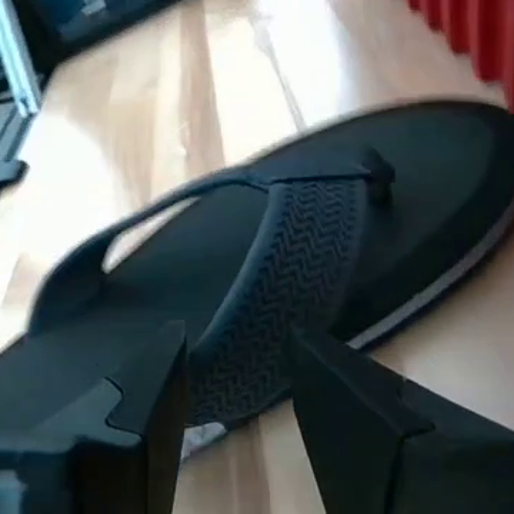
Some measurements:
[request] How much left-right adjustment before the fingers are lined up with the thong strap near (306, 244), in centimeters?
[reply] 2.0 centimeters right or so.
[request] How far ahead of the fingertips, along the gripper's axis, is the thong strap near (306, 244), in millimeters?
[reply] Still 22 millimeters.
